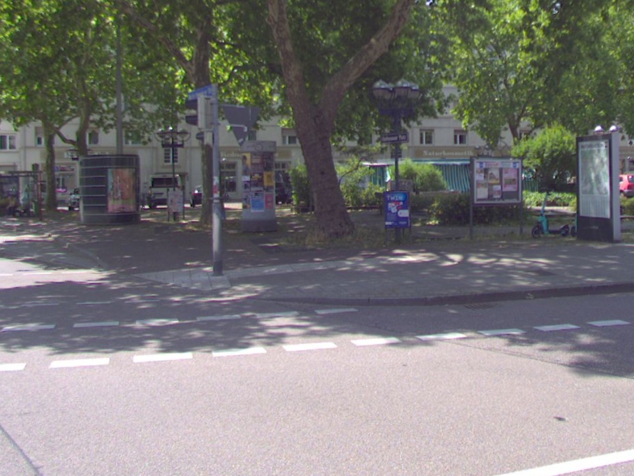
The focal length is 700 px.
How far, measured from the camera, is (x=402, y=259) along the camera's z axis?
44.5ft

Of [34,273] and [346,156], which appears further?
[346,156]

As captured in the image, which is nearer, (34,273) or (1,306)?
(1,306)

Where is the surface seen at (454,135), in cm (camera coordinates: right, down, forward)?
(1438, -1032, 7078)

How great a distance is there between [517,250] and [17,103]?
2788 cm

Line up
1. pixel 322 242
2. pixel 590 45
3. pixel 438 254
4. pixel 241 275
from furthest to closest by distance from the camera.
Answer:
pixel 590 45 > pixel 322 242 > pixel 438 254 > pixel 241 275

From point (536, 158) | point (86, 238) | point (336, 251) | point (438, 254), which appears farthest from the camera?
point (536, 158)

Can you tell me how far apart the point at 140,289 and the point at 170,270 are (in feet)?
7.43

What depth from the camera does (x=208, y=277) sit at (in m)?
12.9

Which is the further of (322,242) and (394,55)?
(394,55)

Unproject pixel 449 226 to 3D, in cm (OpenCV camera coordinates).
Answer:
(400, -34, 2069)

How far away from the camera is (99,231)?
90.2 feet

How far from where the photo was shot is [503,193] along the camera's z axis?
16858 mm

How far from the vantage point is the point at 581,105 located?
4545 cm

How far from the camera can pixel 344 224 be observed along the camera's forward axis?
18230mm

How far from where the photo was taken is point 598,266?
1181 cm

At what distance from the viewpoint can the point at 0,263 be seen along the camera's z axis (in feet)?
57.2

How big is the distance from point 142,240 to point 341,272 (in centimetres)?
1080

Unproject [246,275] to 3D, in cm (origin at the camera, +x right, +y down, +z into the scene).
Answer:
(-123, 64, 1284)

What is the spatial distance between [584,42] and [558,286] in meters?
14.3

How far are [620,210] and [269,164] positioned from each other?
35.4 feet

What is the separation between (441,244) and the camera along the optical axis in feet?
54.1

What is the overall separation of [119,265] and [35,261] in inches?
144
